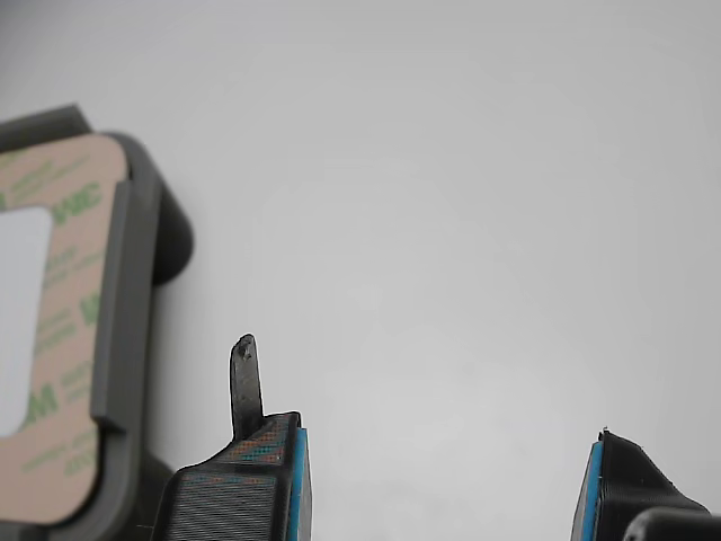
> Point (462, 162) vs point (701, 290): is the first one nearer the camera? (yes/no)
no
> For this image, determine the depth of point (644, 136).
339 mm
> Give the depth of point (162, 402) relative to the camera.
313 mm
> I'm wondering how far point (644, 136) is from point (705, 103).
44 mm
